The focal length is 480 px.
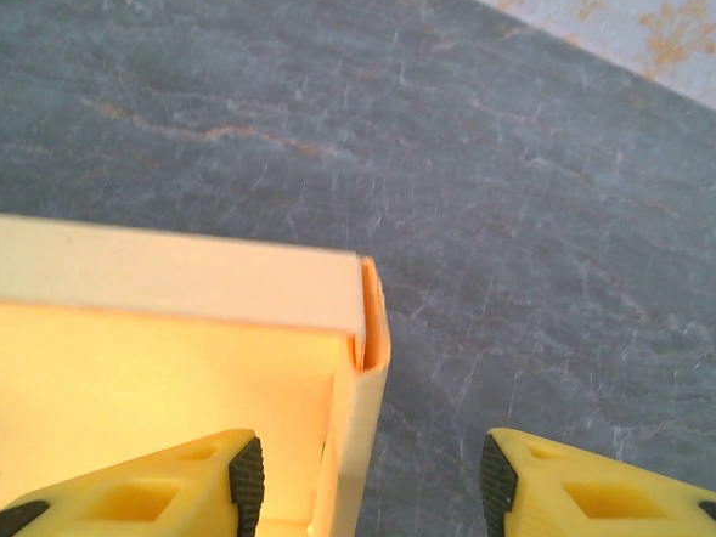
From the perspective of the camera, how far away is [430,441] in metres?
0.22

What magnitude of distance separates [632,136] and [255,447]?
366mm

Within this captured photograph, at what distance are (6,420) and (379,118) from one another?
277mm

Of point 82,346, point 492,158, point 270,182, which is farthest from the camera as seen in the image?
point 492,158

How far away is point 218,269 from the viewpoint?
9.4cm

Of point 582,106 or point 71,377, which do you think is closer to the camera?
point 71,377

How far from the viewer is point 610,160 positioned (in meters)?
0.33

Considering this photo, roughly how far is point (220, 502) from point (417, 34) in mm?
406

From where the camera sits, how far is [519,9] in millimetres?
422

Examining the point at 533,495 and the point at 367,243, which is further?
the point at 367,243

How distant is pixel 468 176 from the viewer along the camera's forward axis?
0.31m

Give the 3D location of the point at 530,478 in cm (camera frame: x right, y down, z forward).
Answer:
(2.6, 3.1, 6.9)

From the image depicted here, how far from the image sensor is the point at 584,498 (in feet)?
0.23

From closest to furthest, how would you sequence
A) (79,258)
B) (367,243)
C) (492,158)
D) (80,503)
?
(80,503) < (79,258) < (367,243) < (492,158)

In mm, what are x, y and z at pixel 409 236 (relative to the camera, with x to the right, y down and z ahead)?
(31, -19, 284)

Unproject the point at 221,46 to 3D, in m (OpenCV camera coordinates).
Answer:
(-0.105, -0.172, 0.370)

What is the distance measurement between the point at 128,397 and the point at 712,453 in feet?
0.86

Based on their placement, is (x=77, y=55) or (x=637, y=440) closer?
(x=637, y=440)

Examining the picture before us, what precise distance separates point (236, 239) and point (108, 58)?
0.642ft

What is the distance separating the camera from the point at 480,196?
30.5 centimetres

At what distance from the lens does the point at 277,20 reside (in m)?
0.39

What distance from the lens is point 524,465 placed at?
73 mm

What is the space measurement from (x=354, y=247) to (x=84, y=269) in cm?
19.5
